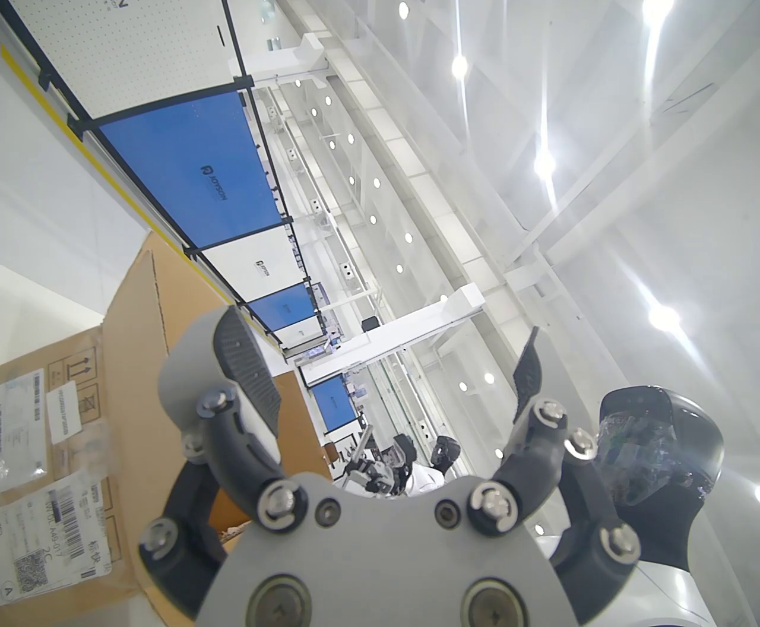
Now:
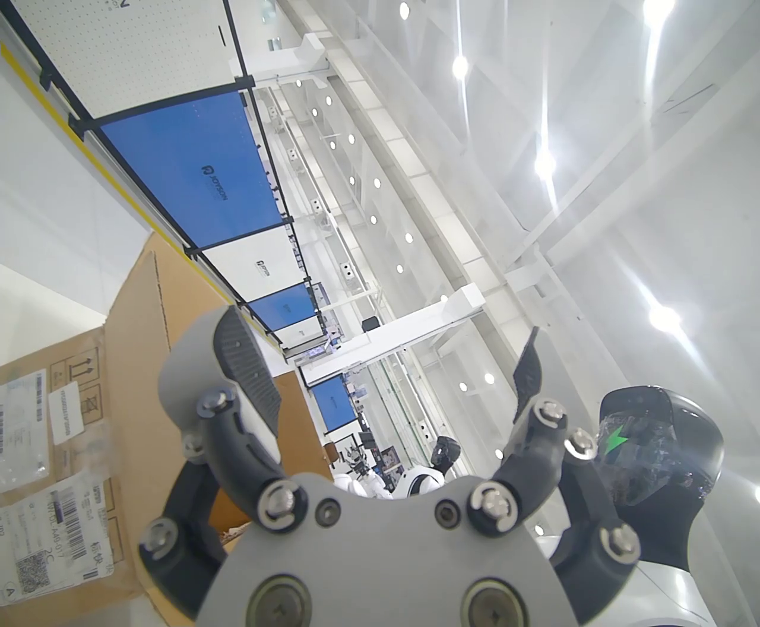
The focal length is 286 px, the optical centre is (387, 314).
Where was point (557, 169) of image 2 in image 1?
[557, 169]
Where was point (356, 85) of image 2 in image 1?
[355, 85]
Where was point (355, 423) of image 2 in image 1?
[355, 422]
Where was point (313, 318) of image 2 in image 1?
[313, 318]
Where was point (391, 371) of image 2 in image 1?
[391, 371]
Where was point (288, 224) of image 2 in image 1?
[288, 224]
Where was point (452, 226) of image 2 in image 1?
[451, 226]
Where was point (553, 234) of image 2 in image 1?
[553, 233]
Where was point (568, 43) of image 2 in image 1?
[567, 43]
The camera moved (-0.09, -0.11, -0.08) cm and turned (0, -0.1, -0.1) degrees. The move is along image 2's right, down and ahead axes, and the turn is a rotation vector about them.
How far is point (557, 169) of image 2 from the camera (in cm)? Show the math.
Same point in image 1: (557, 169)
Lens distortion: small
Without the rotation = (557, 169) rotated by (0, 0.1, 0.1) degrees = (558, 169)
Parallax in x = 558 - 557 = 1 px, too small to triangulate
Depth by eye ≈ 444.9 cm
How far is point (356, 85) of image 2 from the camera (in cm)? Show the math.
Same point in image 1: (355, 85)
Lens distortion: too large to triangulate
Depth by eye ≈ 719.2 cm
